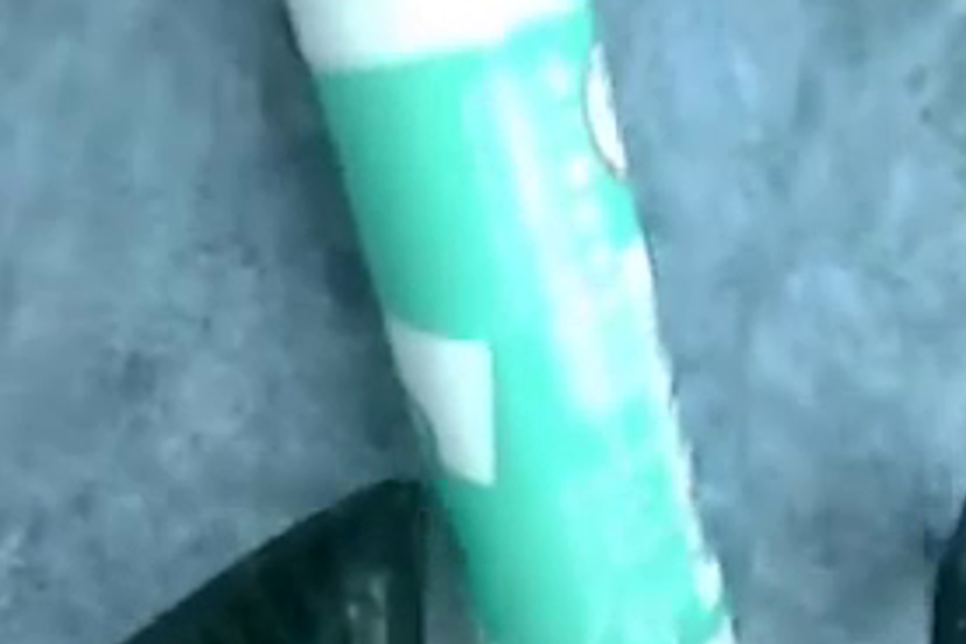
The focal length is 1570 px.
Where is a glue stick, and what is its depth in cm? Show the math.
Pixel: (488, 229)
Edges: (374, 289), (638, 220)
Apparent size = √((638 − 374)² + (289 − 220)²) = 273 px
Actual size ≈ 2.0 cm
Distance from the camera = focal length × actual size ÷ apparent size = 1570 × 2.0 ÷ 273 = 11.5 cm
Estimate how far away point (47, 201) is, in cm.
12.2
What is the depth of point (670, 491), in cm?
11.7
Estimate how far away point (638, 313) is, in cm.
11.4
